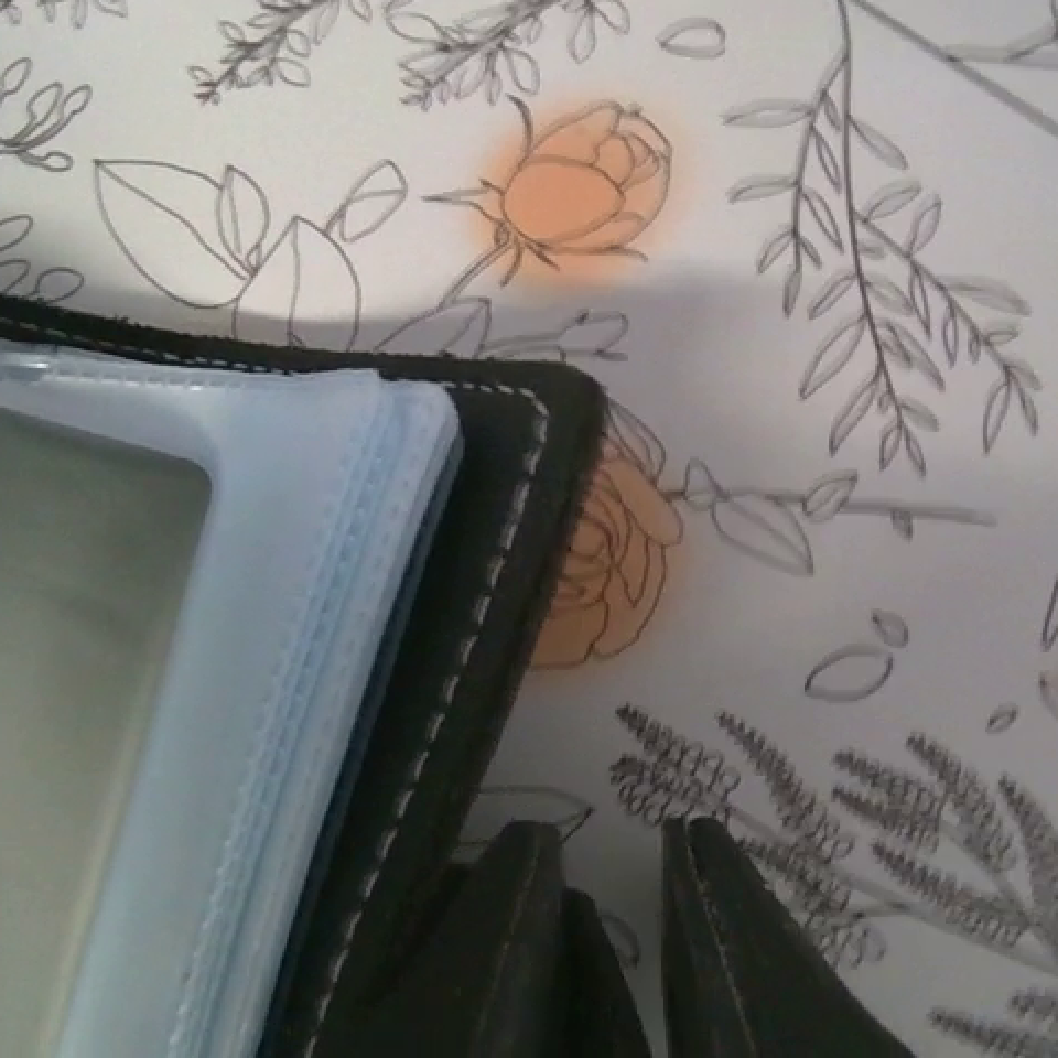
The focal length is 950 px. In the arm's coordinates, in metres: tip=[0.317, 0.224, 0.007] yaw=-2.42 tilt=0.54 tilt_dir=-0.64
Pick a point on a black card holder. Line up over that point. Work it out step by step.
Black card holder: pixel (527, 406)
Where the gripper would land: (629, 865)
Gap right in the image ≈ -0.007 m
Gap up in the image ≈ 0.045 m
Image right, in the arm's axes = (cos(yaw), sin(yaw)) = (cos(-2.42), sin(-2.42)) = (-0.751, -0.661)
Image up, in the arm's axes = (-sin(yaw), cos(yaw)) = (0.661, -0.751)
Move = gap right × image right + gap up × image up = -0.007 × (-0.751, -0.661) + 0.045 × (0.661, -0.751) = (0.035, -0.029) m
Target = tip + move = (0.317, 0.224) + (0.035, -0.029) = (0.352, 0.195) m
Length of the move = √(0.035² + (-0.029)²) = 0.045 m
Already lined up (within 0.02 m)? 0.045 ≥ 0.02, so no
